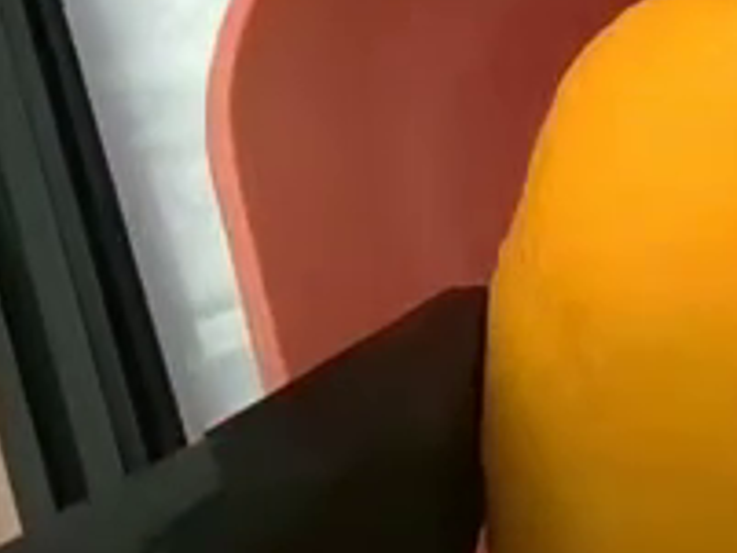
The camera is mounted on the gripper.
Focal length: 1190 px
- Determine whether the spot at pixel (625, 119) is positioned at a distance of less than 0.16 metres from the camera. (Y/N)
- Y
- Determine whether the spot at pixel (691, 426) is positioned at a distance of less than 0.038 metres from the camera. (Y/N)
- N
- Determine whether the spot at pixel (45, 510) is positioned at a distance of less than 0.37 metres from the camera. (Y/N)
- Y
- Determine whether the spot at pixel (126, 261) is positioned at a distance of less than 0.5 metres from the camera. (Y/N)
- Y
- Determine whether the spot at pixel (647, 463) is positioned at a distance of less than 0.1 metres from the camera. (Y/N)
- Y
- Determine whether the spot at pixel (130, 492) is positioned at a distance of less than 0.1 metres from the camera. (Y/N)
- Y
